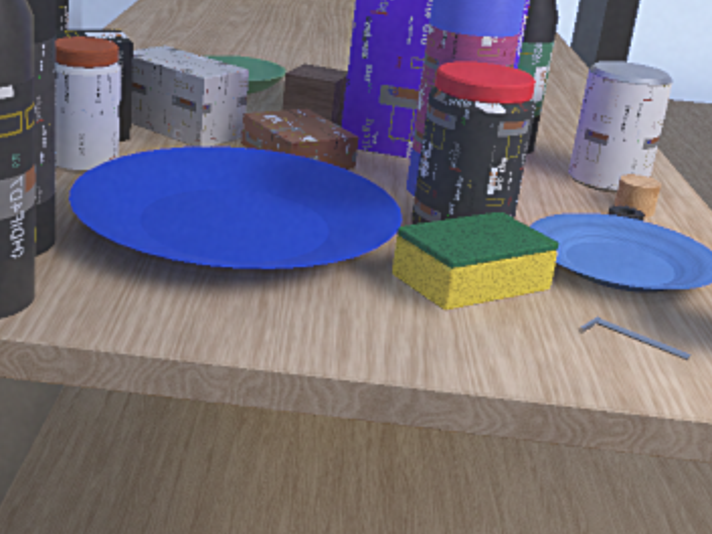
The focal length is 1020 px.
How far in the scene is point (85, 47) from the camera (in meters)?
0.845

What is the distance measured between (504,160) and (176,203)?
0.264 meters

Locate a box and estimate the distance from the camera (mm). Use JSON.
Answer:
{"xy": [189, 96], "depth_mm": 967}

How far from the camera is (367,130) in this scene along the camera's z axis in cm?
101.7

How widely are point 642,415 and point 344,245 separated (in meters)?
0.251

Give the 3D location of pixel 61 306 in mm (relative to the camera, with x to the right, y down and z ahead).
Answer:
(-192, 26, 654)

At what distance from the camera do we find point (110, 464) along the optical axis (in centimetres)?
202.7

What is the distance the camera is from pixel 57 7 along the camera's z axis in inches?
38.21

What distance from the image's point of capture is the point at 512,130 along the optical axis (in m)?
0.781

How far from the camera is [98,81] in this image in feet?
2.773

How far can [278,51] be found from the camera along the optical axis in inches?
54.99

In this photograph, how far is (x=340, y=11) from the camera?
1722 millimetres

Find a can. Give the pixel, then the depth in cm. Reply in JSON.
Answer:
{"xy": [619, 124], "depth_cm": 95.7}

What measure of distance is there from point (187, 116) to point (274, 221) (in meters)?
0.215

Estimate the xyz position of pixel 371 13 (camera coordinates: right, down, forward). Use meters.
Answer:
(0.014, -0.242, 0.972)
